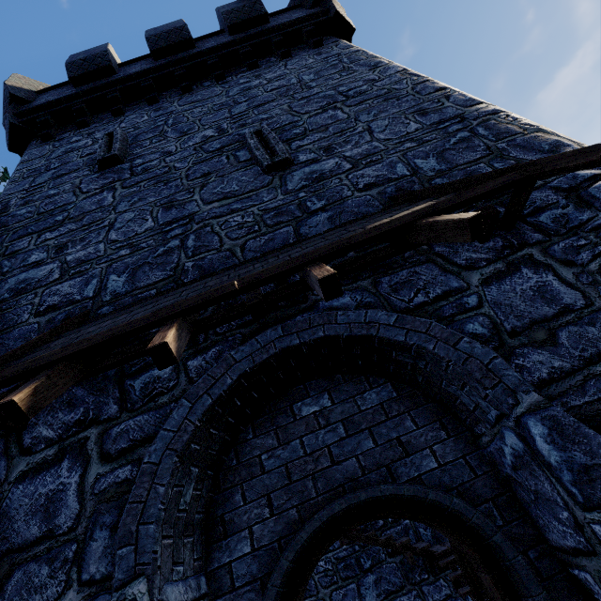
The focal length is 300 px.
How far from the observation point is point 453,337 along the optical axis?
2.65m

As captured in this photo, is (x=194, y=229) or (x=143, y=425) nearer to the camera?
(x=143, y=425)

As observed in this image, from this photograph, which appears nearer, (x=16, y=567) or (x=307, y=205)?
(x=16, y=567)

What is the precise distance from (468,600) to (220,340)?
9216 millimetres

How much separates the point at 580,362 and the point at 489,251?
52.9 inches

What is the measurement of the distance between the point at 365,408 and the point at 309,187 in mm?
3243

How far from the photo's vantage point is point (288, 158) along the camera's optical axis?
5043mm

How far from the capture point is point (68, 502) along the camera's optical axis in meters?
2.50

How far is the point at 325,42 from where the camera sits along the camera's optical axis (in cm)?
891

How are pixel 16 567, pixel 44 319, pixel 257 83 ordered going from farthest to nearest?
pixel 257 83 > pixel 44 319 > pixel 16 567

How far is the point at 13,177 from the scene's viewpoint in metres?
7.05

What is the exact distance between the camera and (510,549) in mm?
2381

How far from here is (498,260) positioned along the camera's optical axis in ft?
10.3

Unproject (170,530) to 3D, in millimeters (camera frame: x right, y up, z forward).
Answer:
(-1019, -1798, 2354)

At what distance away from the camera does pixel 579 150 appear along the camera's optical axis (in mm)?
2533

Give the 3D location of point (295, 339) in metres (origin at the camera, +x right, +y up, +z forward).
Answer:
(-0.05, -0.38, 2.93)

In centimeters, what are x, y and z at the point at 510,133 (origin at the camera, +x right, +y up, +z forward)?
(312, 247, 446)

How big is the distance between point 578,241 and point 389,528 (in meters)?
8.58

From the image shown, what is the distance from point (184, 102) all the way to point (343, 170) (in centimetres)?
596

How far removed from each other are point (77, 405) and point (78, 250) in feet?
9.15

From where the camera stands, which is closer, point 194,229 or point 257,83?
point 194,229

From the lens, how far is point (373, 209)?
400 centimetres

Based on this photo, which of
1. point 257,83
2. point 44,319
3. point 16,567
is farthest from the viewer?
point 257,83
